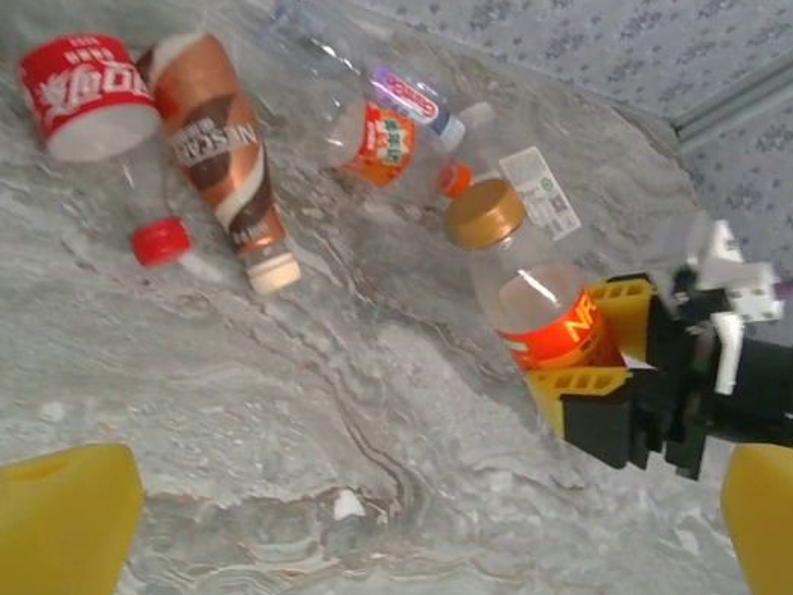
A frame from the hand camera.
1. Would someone who claims the orange NFC bottle at pixel column 533, row 297 lies right of the image centre be mistaken?
no
2. Within the frame, could more equal-width items be lined up side by side to the right of the red cap at pixel column 162, row 241 than to its left?
yes
3. If a tool sits on the right side of the red cap at pixel column 162, row 241 in the camera's view and pushes it sideways, will the red cap at pixel column 162, row 241 move away from the gripper?
yes
4. Does the orange NFC bottle at pixel column 533, row 297 appear somewhere other than left of the photo's centre?
yes
